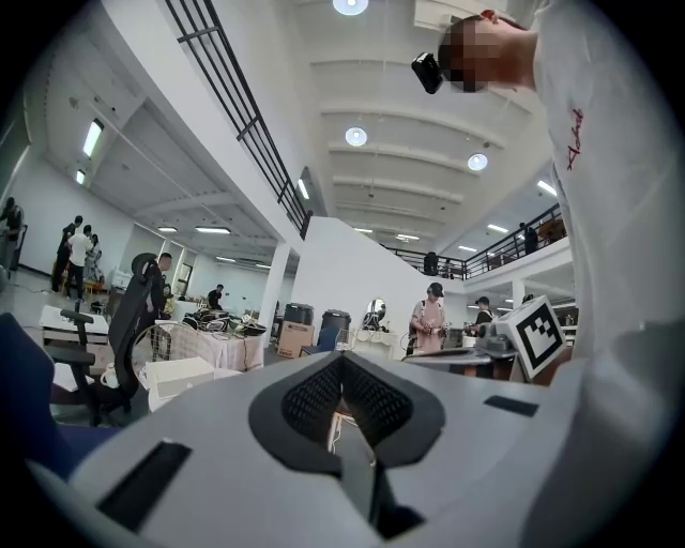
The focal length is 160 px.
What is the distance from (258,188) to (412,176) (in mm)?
5478

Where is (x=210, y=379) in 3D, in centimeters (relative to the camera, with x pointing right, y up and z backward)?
(-51.5, -41.9, -46.1)

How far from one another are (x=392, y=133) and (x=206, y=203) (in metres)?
5.241

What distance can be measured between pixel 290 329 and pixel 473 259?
6.884 metres

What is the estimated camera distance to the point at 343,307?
3.887 metres

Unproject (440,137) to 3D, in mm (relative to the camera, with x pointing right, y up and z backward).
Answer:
(3036, 4181, -3632)

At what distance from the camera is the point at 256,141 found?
197.7 centimetres

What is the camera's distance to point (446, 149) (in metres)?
3.964

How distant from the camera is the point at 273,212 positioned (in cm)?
268.0

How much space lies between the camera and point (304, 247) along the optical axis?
4372 millimetres

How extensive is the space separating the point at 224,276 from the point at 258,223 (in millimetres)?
3363

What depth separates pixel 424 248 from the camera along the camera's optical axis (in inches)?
338.47

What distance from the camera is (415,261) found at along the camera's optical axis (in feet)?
20.615

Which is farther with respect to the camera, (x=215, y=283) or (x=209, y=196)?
(x=215, y=283)

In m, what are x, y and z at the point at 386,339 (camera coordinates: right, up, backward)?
(0.999, -1.477, -3.353)

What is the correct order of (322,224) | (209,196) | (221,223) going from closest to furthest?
1. (209,196)
2. (221,223)
3. (322,224)

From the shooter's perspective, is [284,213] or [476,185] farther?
[476,185]

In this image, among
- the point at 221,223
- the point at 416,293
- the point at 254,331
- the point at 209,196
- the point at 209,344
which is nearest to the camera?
the point at 209,344

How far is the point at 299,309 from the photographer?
10.667 feet

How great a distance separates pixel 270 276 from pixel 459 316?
687.9 cm

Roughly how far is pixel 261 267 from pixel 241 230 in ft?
5.956

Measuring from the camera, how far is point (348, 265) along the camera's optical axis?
13.658ft

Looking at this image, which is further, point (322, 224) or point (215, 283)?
point (215, 283)
